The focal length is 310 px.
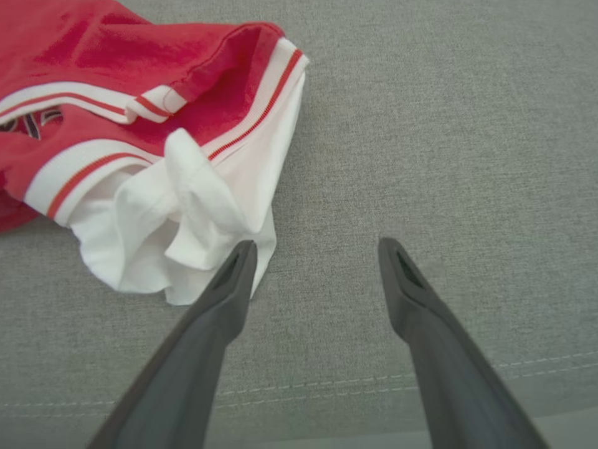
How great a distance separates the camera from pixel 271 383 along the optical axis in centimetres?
13.3

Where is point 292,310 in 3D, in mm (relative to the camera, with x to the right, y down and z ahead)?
(-3, 38, 137)

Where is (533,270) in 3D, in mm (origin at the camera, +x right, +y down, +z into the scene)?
(115, 22, 147)

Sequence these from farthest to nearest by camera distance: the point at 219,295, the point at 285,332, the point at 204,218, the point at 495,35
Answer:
the point at 495,35 > the point at 285,332 > the point at 204,218 > the point at 219,295

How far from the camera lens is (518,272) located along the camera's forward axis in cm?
14.6

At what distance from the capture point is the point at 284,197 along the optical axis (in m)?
0.15

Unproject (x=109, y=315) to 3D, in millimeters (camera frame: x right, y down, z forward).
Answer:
(-86, 41, 140)

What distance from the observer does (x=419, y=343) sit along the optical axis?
0.07 meters

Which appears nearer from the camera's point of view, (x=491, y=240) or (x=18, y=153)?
(x=18, y=153)

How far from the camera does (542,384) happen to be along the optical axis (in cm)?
14.5

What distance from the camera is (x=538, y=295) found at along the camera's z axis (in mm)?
145

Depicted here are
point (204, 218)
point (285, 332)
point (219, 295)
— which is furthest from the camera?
point (285, 332)

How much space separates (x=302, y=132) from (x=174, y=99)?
0.06m

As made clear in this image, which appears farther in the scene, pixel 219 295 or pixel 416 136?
pixel 416 136

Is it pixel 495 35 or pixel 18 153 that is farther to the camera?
pixel 495 35

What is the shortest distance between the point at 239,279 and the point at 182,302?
6.5 cm

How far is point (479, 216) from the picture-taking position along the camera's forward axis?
151 mm

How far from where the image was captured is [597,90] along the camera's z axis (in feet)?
0.54

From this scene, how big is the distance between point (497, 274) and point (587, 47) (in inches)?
5.99

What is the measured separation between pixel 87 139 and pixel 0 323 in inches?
4.17

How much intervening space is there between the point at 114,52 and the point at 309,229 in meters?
0.13

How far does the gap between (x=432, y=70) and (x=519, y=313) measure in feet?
0.44

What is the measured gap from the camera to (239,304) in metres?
0.08
